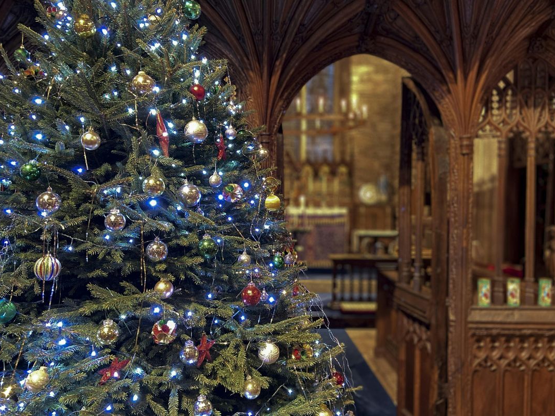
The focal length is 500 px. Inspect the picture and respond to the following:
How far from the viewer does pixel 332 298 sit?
6.91 metres

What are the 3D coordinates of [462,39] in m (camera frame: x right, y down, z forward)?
(1.22, -1.11, 3.32)

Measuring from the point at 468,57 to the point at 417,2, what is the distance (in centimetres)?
49

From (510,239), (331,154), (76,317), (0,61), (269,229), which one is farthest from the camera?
(331,154)

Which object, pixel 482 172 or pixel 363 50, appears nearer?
pixel 363 50

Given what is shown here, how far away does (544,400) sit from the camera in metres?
3.54

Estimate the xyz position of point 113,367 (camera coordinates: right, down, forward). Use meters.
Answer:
(-0.51, 0.49, 1.55)

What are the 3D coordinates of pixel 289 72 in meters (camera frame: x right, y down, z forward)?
(0.08, -0.89, 3.30)

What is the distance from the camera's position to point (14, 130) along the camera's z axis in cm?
170

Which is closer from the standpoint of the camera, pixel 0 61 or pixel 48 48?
pixel 48 48

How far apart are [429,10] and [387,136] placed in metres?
6.93

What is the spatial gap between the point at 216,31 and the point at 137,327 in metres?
2.16

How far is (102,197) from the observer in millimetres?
1662

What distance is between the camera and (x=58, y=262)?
5.15ft

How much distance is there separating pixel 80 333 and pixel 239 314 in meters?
0.55

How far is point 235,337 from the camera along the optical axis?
5.72ft

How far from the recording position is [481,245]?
343 inches

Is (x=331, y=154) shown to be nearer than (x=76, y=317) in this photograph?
No

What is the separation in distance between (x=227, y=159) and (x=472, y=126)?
216 centimetres

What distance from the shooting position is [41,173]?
167 centimetres

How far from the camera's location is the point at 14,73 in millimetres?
1846

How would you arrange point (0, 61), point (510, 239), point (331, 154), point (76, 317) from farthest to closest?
point (331, 154), point (510, 239), point (0, 61), point (76, 317)

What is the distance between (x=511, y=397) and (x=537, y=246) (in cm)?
528
